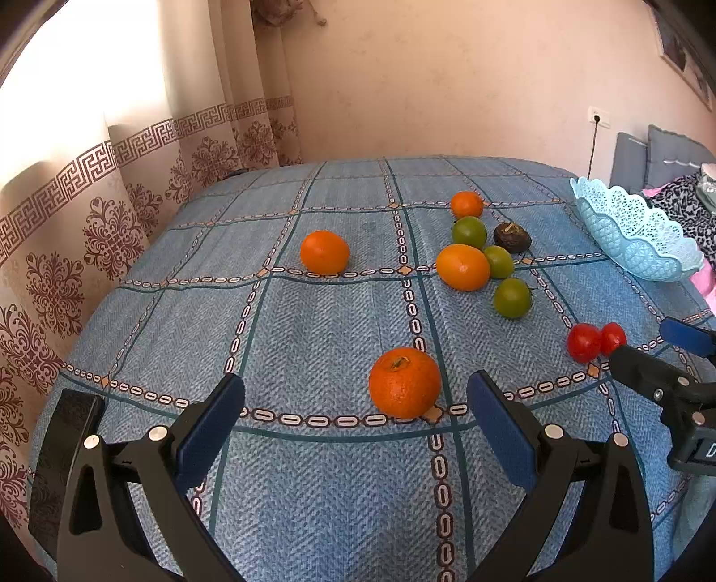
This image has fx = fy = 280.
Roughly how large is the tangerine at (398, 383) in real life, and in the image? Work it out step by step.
Physical span ≈ 3.7 cm
Edge pixels: (368, 383), (441, 383)
Span in the image = 441 - 368 = 73 px
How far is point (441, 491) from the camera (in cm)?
10.6
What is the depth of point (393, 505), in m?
0.10
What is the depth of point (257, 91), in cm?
61.1
